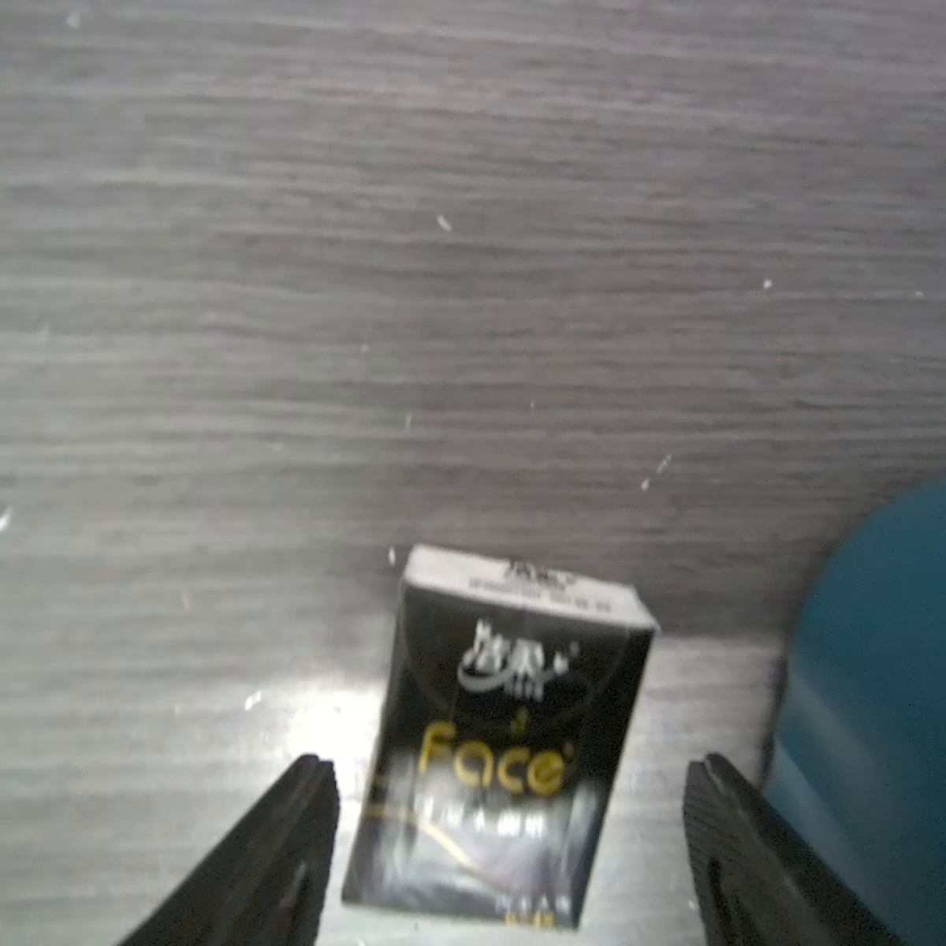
Where is the black packet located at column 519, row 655 relative to my fingertips, in my own frame? In m, please. Format: JSON Use signs: + is right and down and forward. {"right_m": -0.001, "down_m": -0.019, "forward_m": 0.009}
